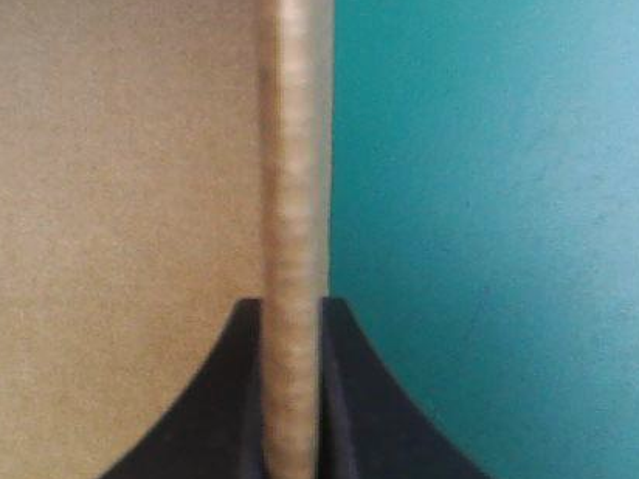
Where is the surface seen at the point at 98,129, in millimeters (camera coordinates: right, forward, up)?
(-56, 190, 28)

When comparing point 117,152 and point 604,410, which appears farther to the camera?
point 604,410

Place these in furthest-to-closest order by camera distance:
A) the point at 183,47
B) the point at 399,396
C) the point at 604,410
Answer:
the point at 604,410 → the point at 183,47 → the point at 399,396

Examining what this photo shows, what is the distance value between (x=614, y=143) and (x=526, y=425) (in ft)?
0.40

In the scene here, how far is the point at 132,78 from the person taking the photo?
0.19 m

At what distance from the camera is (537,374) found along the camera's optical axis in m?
0.33

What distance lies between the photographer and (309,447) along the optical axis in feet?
0.30

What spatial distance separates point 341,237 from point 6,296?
18.8cm

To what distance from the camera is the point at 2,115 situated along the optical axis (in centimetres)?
19.2

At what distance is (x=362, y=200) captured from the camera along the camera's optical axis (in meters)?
0.37

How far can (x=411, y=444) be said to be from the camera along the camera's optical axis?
0.08 meters

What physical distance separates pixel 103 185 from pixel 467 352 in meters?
0.19

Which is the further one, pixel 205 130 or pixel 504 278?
pixel 504 278

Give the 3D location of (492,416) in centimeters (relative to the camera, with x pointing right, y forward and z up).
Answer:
(7.0, 32.8, -7.1)

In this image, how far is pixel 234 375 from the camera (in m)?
0.10

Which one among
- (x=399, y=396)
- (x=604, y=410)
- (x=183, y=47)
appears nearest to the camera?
(x=399, y=396)

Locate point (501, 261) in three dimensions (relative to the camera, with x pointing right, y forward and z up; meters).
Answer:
(0.078, 0.338, -0.009)

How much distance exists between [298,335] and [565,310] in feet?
0.85

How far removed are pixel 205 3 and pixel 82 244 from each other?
70 mm

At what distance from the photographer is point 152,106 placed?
0.616 ft

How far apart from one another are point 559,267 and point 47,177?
0.715 feet

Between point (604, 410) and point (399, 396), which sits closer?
point (399, 396)

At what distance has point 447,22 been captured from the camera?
14.51 inches
